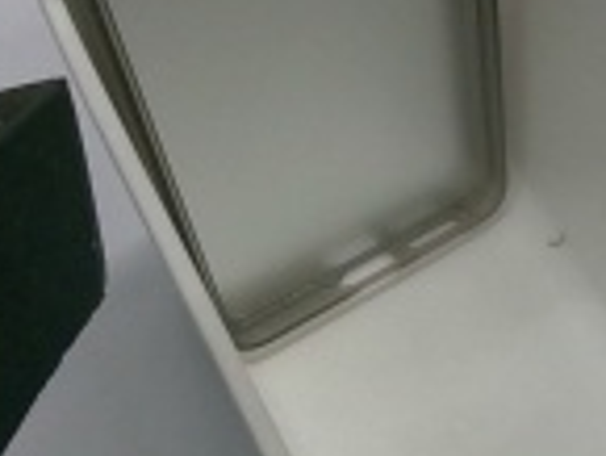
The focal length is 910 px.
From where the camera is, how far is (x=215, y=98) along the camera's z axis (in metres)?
0.177

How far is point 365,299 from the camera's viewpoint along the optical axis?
22.0 centimetres

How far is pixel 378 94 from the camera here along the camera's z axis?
198 mm

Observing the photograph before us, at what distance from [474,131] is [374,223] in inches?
1.31

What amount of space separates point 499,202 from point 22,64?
13.3 cm

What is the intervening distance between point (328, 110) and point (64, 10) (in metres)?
0.063

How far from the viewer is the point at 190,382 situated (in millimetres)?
215

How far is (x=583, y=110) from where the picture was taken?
188 mm

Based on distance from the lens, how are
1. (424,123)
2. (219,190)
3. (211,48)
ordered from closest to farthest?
(211,48) → (219,190) → (424,123)

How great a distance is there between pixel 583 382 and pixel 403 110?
0.249 ft

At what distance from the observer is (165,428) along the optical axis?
0.211m

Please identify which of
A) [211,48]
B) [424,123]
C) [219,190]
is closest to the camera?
[211,48]

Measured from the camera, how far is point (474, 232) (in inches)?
8.88

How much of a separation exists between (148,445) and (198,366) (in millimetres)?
20

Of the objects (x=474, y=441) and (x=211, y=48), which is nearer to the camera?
(x=211, y=48)

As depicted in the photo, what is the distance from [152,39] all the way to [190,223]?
0.133 feet

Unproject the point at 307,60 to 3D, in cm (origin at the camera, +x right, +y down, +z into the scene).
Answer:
(0.1, -3.3, 18.3)

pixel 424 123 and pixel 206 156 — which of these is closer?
pixel 206 156

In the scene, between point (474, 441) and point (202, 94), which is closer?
point (202, 94)

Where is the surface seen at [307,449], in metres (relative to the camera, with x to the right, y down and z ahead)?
(0.002, 0.049, 0.206)

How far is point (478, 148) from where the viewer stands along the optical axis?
219 mm

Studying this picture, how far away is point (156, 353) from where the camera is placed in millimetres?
219

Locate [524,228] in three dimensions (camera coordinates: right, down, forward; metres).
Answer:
(0.056, 0.000, 0.224)
